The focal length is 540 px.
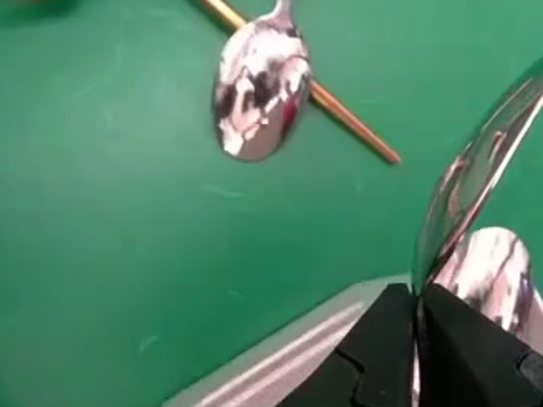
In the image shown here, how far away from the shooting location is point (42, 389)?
20.5 centimetres

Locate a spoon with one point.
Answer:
(494,153)

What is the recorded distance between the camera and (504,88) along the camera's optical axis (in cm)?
23.5

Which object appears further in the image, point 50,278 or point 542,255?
point 542,255

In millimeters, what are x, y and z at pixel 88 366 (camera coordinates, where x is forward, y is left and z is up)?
(207, 65, -59)

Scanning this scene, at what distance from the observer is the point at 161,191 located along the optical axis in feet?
0.70

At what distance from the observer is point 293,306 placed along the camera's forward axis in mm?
218

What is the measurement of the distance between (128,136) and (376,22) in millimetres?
113

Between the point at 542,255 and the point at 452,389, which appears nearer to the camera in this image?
the point at 452,389

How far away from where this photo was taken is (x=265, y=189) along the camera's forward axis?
21.9cm

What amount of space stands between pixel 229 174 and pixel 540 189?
14.3 centimetres

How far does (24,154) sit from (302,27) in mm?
115

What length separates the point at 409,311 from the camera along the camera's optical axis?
0.291ft

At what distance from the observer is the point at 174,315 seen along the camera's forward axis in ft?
0.69

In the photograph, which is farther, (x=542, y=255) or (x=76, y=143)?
(x=542, y=255)

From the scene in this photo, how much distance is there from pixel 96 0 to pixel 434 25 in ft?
0.45

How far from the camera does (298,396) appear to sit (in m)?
0.06

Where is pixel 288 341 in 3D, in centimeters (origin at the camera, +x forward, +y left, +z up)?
(21.6, -0.8, -5.5)
